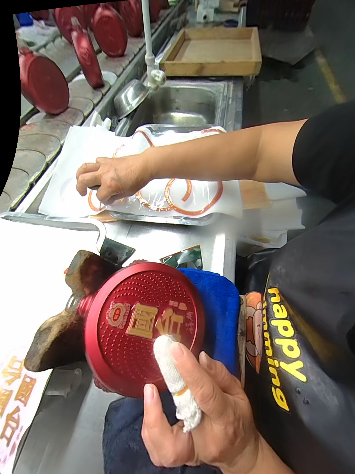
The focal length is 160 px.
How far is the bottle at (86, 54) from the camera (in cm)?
59.8
